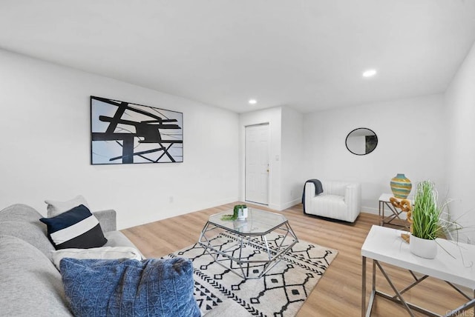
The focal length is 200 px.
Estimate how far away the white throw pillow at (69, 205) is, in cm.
151.7
